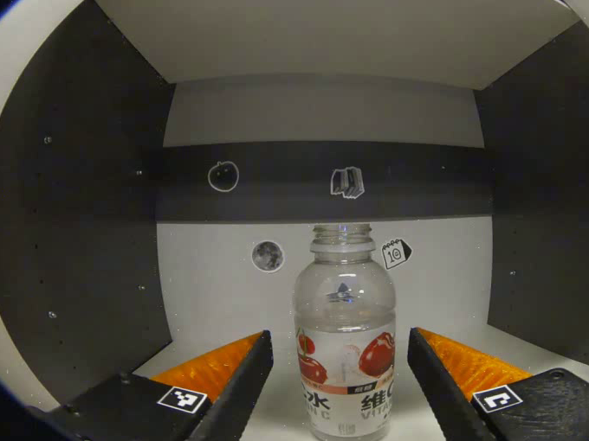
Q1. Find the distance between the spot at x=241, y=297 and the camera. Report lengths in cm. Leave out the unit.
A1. 34.4

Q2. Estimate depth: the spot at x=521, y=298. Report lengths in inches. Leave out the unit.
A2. 10.0

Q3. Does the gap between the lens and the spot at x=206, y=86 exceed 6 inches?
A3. yep

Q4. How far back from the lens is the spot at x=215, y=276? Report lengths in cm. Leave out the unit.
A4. 34.3

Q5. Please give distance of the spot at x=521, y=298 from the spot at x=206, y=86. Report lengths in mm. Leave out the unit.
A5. 536

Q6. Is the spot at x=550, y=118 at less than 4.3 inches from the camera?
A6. nope

